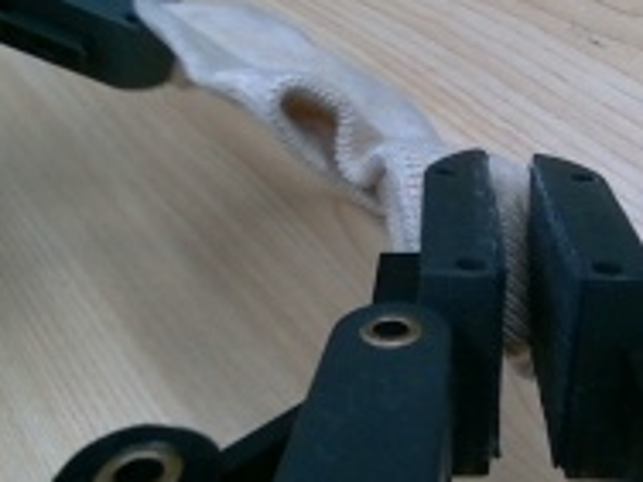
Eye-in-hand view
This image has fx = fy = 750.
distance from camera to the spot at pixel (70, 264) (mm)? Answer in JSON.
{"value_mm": 258}
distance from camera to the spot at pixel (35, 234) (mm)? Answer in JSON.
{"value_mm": 274}
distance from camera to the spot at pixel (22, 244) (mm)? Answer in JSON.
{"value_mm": 273}
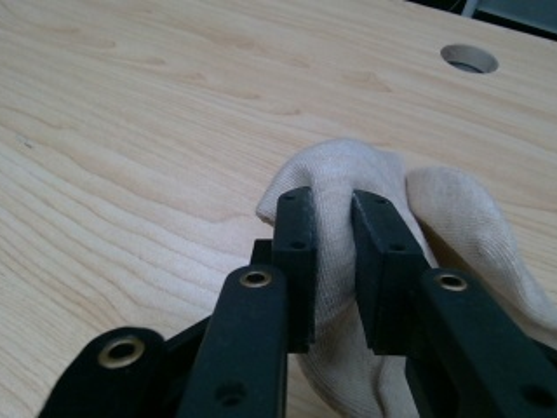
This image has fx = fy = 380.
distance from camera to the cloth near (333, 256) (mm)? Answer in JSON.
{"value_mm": 94}
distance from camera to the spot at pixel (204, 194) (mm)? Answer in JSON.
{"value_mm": 209}
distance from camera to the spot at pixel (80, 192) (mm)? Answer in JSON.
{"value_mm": 209}
